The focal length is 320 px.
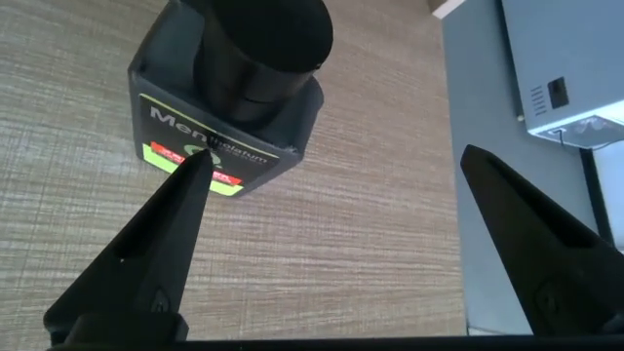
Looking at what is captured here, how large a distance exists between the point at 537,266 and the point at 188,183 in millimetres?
100

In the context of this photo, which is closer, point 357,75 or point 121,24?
point 121,24

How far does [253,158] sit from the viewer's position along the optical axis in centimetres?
11.7

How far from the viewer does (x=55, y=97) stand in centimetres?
16.3

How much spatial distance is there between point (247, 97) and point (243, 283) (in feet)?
0.438

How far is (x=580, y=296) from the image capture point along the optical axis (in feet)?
0.220

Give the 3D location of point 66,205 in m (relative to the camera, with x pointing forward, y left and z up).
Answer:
(0.156, 0.121, -0.017)

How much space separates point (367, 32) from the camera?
271 mm

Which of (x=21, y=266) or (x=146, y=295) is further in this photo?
(x=21, y=266)

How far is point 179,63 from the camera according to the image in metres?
0.097

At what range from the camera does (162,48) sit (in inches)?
3.76

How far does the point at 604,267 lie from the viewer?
6.9 cm

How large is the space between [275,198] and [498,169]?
0.134 m

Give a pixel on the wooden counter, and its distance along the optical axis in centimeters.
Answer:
(340,263), 21.7 centimeters

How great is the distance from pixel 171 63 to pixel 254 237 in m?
0.122

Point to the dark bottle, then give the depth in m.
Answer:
[229, 88], 0.083 m

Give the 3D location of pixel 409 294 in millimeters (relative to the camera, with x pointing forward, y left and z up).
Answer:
(238, -77, -93)

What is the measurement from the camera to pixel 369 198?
0.239 meters

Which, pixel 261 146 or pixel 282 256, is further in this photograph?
pixel 282 256
